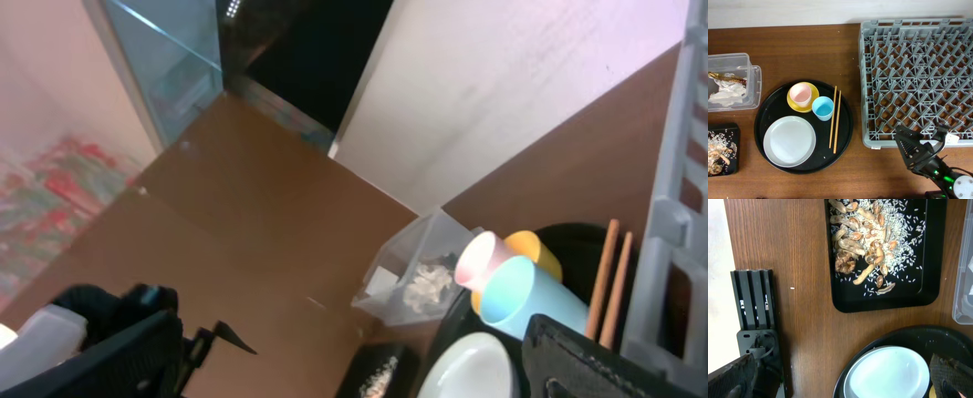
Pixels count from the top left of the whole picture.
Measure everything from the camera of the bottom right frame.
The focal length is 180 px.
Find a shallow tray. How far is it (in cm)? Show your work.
Pixel: (839, 282)
Edge pixels: (829, 256), (942, 256)
Apparent span = 942 − 829 = 113 px
Physical span ≈ 19.0 cm
Distance = focal length × physical span ÷ apparent span = 180 × 19.0 ÷ 113 = 30.3 cm
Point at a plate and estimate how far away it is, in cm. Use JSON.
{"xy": [889, 373], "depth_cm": 39.0}
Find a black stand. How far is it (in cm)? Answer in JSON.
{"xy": [756, 304], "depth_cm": 30.4}
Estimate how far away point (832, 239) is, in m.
0.30
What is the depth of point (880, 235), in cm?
30.7
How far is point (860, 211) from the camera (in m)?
0.29
